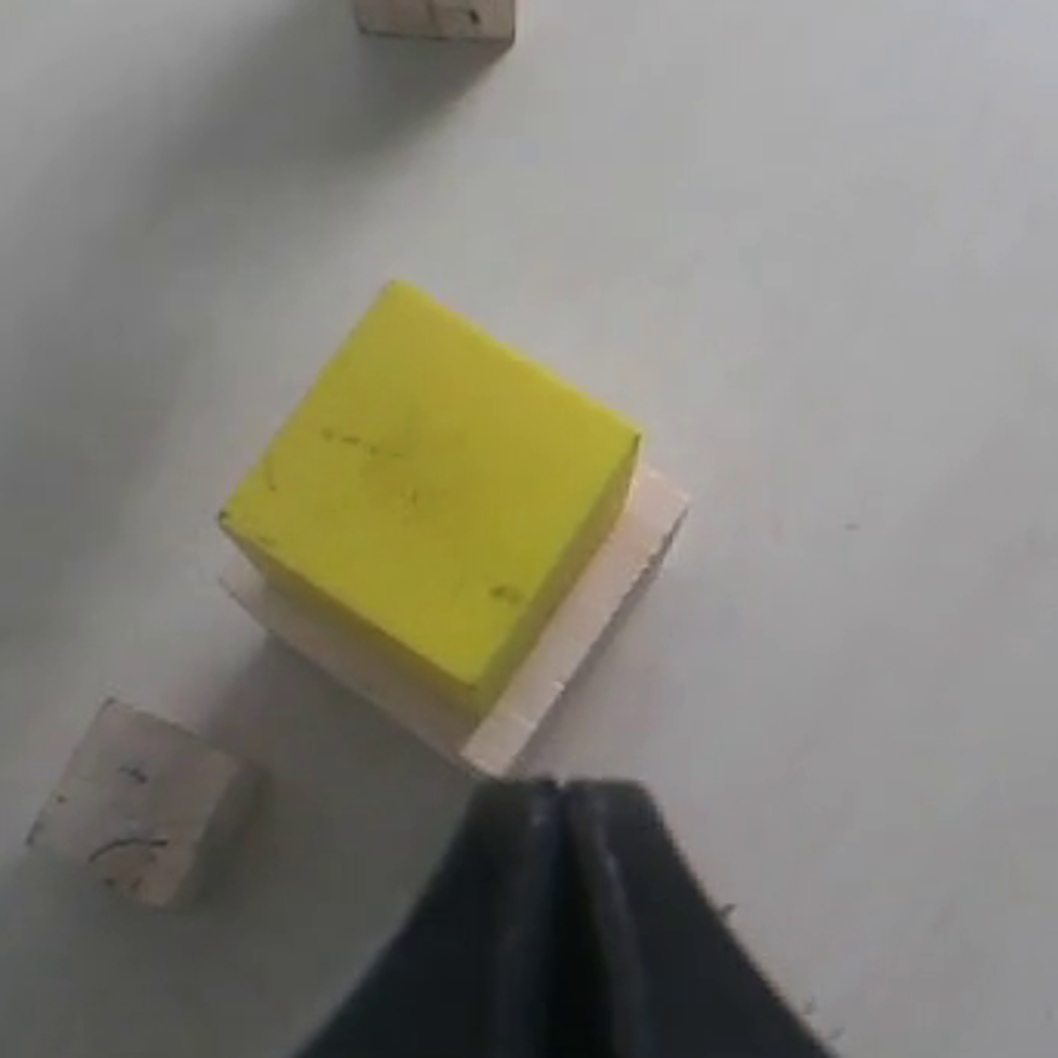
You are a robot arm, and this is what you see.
the smallest cube at (143, 806) aperture needed	1.6 inches
the smallest cube at (143, 806) or the yellow cube at (436, 495) in front	the yellow cube
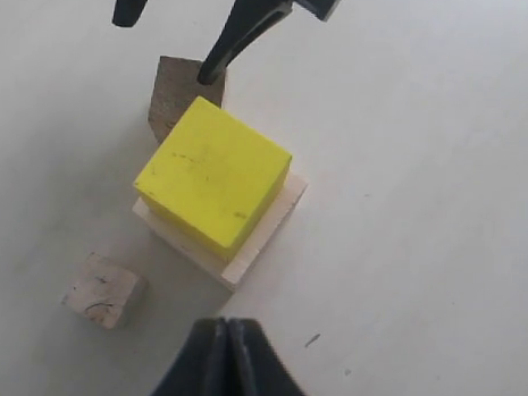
the smallest cube at (106, 291) or the yellow cube at (214, 175) in front	the yellow cube
